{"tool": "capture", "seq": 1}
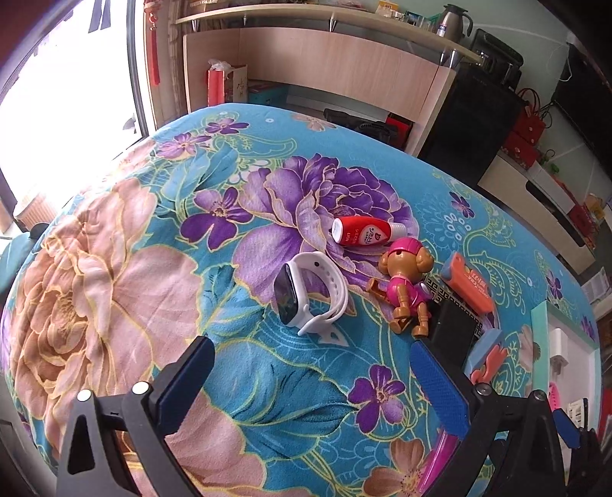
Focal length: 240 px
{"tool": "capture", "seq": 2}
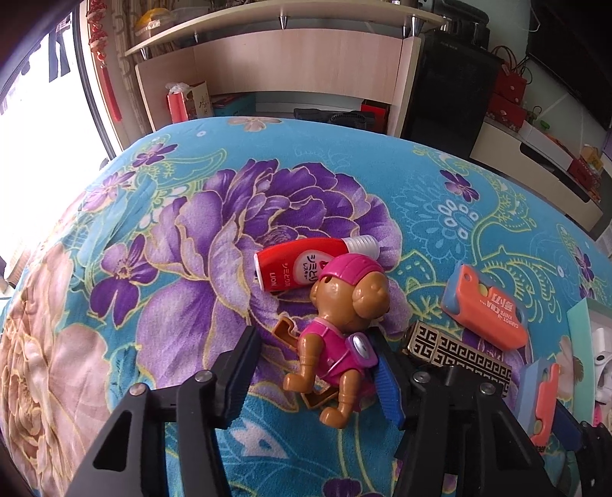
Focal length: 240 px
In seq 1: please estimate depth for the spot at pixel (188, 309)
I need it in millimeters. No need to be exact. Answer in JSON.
{"answer_mm": 152}
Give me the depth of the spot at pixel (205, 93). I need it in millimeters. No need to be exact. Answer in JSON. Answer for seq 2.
{"answer_mm": 882}
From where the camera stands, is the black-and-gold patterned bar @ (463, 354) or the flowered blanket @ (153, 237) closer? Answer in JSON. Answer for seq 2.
{"answer": "black-and-gold patterned bar"}
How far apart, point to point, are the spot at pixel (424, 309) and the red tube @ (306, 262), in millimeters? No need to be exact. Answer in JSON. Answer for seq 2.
{"answer_mm": 77}
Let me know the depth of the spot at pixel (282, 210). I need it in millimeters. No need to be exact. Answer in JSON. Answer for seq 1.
{"answer_mm": 217}
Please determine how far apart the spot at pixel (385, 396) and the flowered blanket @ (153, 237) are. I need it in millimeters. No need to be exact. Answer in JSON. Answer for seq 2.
{"answer_mm": 185}
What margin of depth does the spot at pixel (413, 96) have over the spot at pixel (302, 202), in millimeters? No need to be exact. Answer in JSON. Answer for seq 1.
{"answer_mm": 690}
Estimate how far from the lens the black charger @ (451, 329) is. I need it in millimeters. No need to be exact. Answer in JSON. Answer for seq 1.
{"answer_mm": 152}
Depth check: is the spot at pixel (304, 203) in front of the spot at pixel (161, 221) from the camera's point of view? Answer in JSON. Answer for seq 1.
{"answer": false}
